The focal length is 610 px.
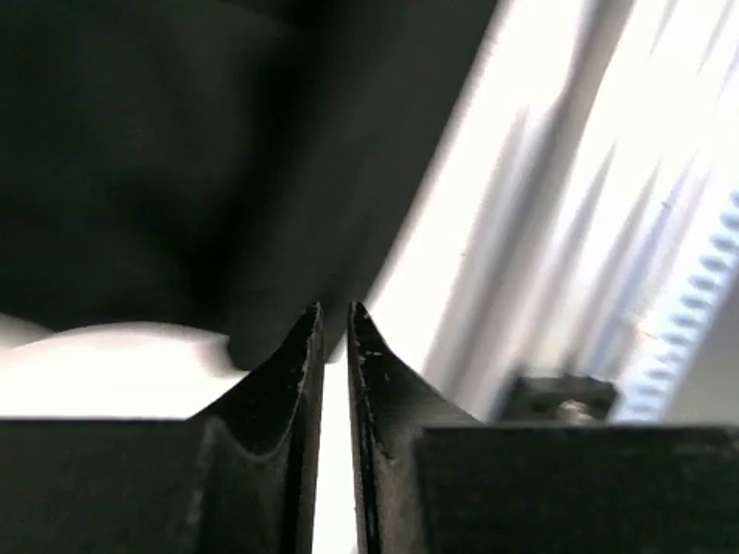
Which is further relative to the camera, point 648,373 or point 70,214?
point 648,373

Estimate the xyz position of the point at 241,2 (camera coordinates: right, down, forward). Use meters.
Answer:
(-0.035, -0.074, 0.158)

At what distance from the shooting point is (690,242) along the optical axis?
11.50 inches

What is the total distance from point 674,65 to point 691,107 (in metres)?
0.02

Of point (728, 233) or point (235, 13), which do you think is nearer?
point (235, 13)

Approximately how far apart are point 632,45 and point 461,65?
8.1 cm

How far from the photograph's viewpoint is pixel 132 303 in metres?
0.19

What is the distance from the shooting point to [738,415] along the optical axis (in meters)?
0.39

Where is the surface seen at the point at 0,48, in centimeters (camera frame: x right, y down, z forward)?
(-9.0, -5.6, 14.0)

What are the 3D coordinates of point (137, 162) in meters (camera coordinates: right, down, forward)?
(-0.065, -0.033, 0.166)

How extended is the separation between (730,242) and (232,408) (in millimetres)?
296

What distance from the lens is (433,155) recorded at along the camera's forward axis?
21.0 cm

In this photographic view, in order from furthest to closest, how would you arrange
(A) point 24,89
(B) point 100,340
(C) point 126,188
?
(B) point 100,340, (C) point 126,188, (A) point 24,89

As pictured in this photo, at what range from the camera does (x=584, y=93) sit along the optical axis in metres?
0.24

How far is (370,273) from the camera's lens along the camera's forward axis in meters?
0.22

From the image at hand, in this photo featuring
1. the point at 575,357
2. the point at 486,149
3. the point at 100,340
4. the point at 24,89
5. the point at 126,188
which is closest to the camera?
the point at 24,89

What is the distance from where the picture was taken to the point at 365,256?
214 mm

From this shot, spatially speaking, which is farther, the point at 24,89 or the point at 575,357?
the point at 575,357

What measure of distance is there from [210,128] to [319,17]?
0.146ft

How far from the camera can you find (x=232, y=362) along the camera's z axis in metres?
0.22

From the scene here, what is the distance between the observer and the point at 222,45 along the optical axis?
161mm

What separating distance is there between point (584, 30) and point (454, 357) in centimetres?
15.1

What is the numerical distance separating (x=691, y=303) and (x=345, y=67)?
0.23 metres
